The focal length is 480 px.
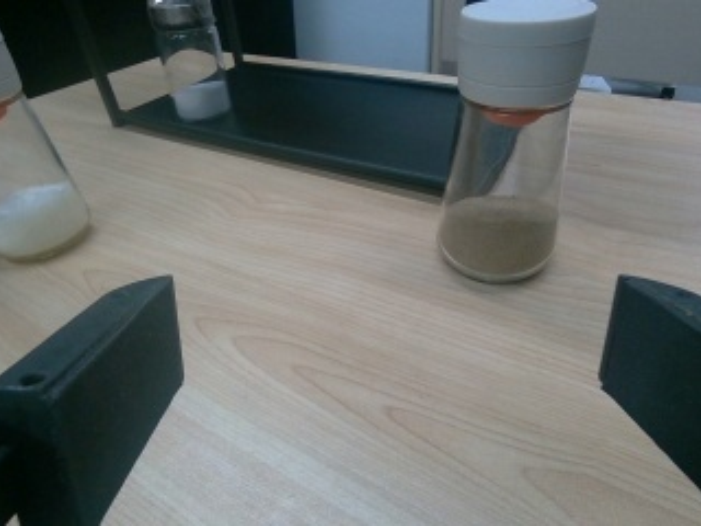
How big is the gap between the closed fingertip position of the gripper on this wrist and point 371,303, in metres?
0.162

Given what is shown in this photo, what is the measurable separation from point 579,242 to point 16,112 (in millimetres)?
360

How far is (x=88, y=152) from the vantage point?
470mm

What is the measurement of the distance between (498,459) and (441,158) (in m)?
0.261

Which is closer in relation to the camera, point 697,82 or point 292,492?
point 292,492

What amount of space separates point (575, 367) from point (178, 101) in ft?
1.446

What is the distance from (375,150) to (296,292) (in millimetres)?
180

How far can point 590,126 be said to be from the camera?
458mm

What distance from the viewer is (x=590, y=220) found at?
0.329 m

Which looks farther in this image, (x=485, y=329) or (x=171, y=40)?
(x=171, y=40)

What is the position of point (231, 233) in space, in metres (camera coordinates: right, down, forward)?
(-0.085, -0.021, 0.339)

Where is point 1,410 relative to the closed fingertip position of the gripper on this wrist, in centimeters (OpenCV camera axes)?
(-5.0, 1.1, -5.6)

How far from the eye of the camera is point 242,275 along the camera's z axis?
300 mm

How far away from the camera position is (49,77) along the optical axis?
830 millimetres

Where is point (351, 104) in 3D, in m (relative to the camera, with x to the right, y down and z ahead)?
(0.001, -0.170, 0.509)

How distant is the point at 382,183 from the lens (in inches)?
15.18

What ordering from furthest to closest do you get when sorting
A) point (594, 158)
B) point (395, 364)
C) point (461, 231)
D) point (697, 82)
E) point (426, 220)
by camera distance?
point (697, 82)
point (594, 158)
point (426, 220)
point (461, 231)
point (395, 364)

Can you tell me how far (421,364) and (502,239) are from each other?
0.081 m

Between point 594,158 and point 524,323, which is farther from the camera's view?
point 594,158

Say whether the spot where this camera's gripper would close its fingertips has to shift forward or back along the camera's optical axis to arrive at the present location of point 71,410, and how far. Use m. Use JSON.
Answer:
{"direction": "back", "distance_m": 0.053}

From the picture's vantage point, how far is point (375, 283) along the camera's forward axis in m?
0.287

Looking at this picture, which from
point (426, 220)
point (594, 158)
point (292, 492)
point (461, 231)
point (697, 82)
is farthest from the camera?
point (697, 82)

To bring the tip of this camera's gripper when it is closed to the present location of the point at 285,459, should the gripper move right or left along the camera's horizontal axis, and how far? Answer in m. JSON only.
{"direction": "left", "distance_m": 0.036}

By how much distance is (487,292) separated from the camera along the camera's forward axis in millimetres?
276

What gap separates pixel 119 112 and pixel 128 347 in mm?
525

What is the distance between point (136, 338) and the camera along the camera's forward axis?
0.245 feet

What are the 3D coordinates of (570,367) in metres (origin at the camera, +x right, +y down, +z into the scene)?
(0.107, 0.050, 0.230)
